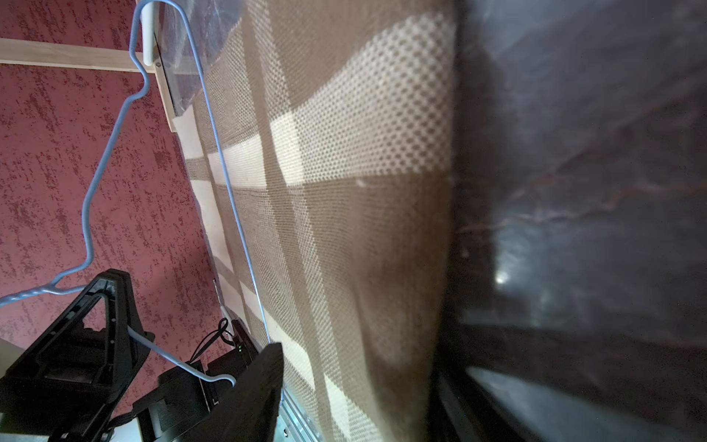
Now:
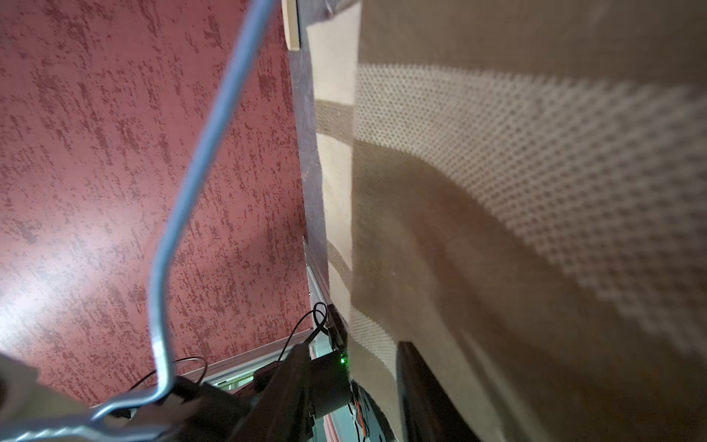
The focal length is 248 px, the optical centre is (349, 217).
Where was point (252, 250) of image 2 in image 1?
[162, 302]
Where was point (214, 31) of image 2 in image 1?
[110, 124]
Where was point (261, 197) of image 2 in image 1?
[166, 251]
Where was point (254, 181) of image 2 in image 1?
[158, 237]
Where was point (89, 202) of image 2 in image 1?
out of view
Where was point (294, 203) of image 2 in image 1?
[200, 251]
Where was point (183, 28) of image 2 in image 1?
[81, 124]
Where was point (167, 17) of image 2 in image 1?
[65, 118]
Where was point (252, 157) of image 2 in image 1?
[153, 217]
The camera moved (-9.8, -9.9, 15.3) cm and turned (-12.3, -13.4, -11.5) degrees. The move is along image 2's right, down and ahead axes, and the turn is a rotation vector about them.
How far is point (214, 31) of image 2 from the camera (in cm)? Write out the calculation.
In image 1: (110, 124)
Lens distortion: small, but non-square pixels can throw off triangulation
Depth ~ 40.9 cm
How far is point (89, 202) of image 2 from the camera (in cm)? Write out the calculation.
In image 1: out of view, so can't triangulate
Depth ~ 42.1 cm
